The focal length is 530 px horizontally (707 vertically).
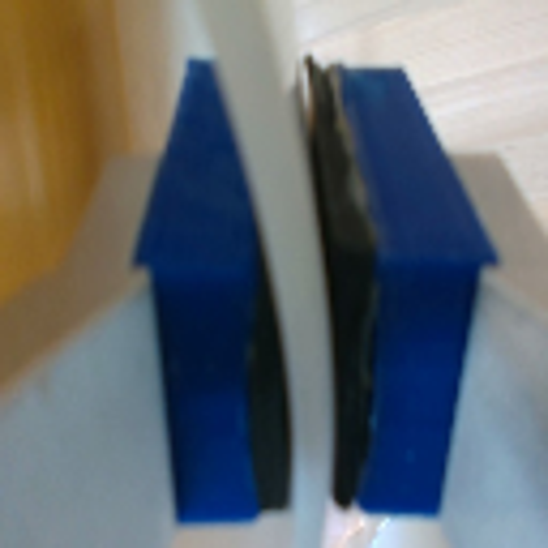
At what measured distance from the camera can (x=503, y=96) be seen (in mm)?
326

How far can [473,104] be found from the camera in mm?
328

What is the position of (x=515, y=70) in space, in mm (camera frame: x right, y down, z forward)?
(144, -90, 318)

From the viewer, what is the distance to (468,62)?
32.0 cm

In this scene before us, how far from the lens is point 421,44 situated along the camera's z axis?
319mm

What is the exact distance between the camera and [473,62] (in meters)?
0.319

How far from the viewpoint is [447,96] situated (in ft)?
1.080

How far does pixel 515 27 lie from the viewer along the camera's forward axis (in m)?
0.309

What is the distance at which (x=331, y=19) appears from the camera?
323mm

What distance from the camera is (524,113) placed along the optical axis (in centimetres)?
32.9
